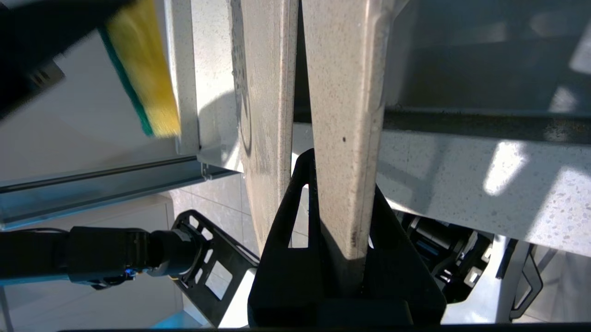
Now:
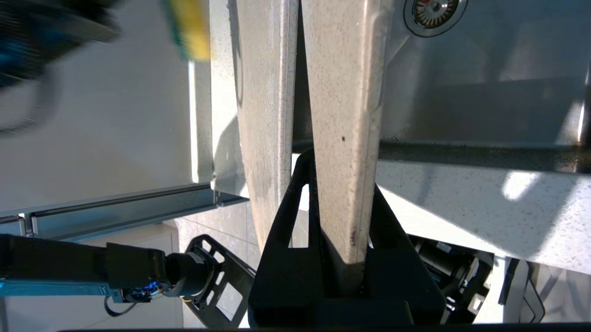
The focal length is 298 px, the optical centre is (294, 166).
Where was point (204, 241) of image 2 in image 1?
[191, 217]
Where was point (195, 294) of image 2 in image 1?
[183, 273]
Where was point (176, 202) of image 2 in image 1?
[159, 176]
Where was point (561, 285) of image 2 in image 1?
[559, 258]
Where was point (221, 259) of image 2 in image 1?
[210, 236]
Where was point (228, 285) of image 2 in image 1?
[217, 263]
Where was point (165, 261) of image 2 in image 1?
[148, 243]
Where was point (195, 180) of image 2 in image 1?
[179, 151]
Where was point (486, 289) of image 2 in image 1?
[484, 263]
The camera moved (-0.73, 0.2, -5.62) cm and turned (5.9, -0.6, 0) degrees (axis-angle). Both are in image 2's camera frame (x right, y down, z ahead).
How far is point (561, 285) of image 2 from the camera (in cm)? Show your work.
Match in image 1: (559, 258)
Lens distortion: too large to triangulate
Depth: about 85.1 cm
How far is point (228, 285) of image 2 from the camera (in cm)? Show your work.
Match in image 1: (217, 263)
Lens distortion: small
With the camera's turn undone = (217, 263) rotated by (-5.9, 0.6, 0) degrees = (217, 298)
Disparity in y = 298 - 285 = 13 px
Pixels from centre = 298 - 166 = 132 px
Depth = (focal length * move down - pixels from centre * move ahead) / disparity = (298 * 0.2 - 132 * (-5.62)) / 13 = (59.6 - (-741.84)) / 13 = 801.44 / 13 = 61.6 cm
